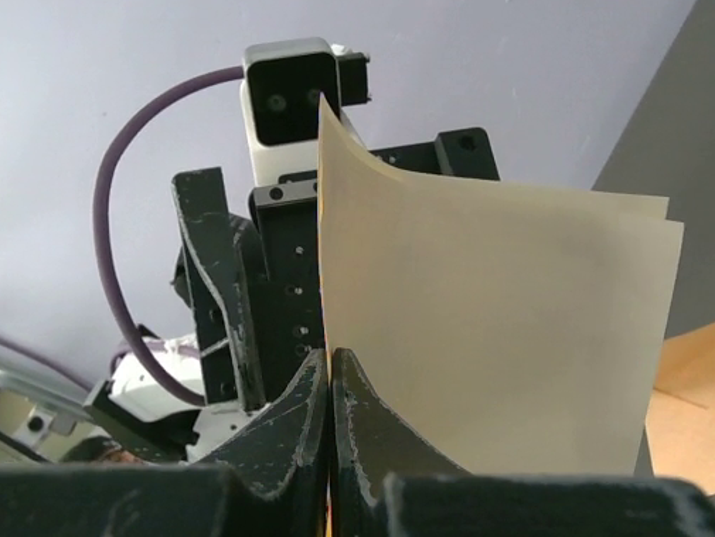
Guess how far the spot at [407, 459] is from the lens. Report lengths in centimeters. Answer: 7.7 cm.
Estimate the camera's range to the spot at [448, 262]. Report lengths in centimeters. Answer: 17.3 cm.
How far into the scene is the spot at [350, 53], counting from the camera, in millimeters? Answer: 259 mm.
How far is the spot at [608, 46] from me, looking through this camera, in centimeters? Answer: 76.4 cm.
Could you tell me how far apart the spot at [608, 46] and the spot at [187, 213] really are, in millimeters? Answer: 736 mm.
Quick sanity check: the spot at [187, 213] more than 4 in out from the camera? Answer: Yes.
